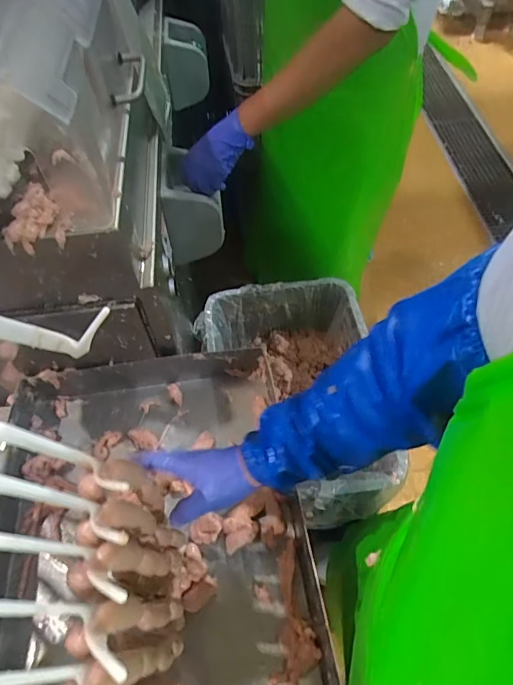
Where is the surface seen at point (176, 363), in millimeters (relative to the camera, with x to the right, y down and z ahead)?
(-136, 36, 765)

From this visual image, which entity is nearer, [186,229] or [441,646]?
[441,646]

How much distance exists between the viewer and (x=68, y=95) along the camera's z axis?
45.5 cm

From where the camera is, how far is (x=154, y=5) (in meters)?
1.16

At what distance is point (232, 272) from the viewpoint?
1.70 m

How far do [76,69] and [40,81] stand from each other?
3.26 inches

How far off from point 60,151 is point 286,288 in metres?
0.71

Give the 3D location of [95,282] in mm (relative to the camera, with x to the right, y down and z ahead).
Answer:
(-215, -79, 603)

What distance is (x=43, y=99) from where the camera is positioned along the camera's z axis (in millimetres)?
432

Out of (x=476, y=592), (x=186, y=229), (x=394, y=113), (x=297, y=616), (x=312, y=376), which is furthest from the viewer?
(x=312, y=376)

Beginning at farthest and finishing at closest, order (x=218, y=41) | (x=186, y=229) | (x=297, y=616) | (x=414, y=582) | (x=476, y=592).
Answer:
(x=218, y=41)
(x=186, y=229)
(x=297, y=616)
(x=414, y=582)
(x=476, y=592)

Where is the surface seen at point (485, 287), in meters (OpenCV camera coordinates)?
(0.146, -0.035, 0.288)

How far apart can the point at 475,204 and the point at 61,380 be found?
78.48 inches

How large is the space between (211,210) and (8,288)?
359 millimetres

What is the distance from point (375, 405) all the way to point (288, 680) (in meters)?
0.38

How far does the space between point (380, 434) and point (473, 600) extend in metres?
0.22

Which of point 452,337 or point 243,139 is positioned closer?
point 452,337

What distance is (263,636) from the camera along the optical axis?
0.59m

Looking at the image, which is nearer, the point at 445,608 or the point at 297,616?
the point at 445,608

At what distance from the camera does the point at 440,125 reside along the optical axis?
248.0 centimetres

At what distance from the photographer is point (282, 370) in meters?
1.13

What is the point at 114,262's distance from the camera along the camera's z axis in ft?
1.88

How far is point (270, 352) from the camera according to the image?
1.20 meters
